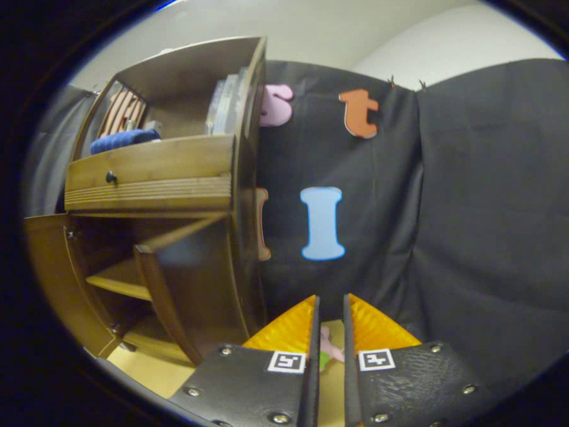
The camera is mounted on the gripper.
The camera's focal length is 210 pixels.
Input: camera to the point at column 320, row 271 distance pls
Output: 72.2 cm.
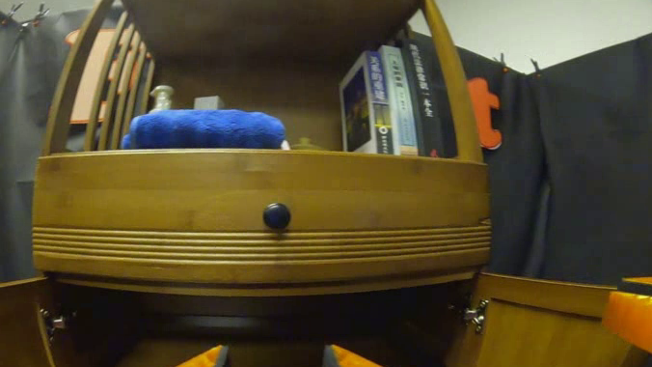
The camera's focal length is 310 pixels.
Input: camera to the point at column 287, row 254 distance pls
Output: 26.9 cm.
